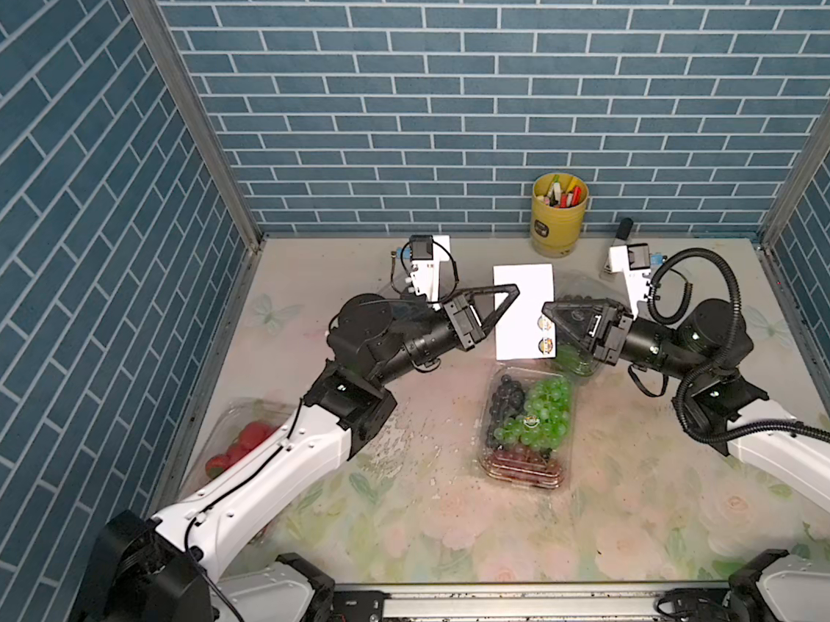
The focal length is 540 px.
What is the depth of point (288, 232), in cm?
126.9
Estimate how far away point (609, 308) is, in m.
0.652
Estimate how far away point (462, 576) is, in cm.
79.4
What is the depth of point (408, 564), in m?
0.804
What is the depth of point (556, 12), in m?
0.889
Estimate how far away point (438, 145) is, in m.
1.091
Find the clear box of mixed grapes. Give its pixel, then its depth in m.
(529, 413), 0.872 m
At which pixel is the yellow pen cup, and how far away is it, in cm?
(558, 207), 109.4 cm
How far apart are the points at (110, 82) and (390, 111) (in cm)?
43.7
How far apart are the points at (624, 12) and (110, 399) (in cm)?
100.3
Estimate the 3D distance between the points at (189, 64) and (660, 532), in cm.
111.5
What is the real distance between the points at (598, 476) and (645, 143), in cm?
64.6
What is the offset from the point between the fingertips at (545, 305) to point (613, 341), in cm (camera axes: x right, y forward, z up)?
7.3, -5.7, -3.8
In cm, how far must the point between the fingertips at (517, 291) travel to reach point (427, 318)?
12.1
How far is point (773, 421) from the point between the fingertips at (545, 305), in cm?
28.1
